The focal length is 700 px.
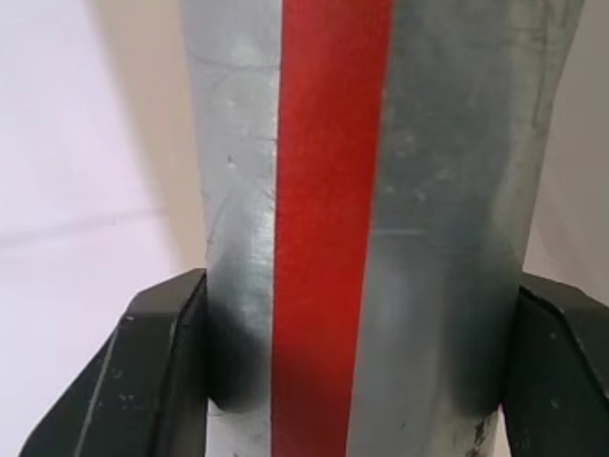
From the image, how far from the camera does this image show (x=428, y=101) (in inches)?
2.58

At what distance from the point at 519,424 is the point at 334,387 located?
0.090 feet

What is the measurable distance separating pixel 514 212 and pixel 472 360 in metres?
0.02

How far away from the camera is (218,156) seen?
75 mm

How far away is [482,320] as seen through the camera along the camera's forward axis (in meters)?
0.08

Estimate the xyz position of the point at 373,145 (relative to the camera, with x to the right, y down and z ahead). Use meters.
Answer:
(0.007, -0.008, 0.066)

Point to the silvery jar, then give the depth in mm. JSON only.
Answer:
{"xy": [424, 182], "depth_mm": 69}

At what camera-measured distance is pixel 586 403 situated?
0.07m

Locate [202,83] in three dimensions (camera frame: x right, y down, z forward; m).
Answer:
(-0.011, -0.015, 0.074)

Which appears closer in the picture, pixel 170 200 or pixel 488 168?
pixel 488 168

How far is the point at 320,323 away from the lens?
75 millimetres

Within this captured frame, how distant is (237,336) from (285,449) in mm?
15

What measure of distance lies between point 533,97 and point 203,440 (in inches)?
2.29

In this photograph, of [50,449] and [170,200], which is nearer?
[50,449]

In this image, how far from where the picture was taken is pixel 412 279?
2.87 inches

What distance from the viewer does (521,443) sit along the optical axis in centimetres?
8.8

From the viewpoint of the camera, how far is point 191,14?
72 mm
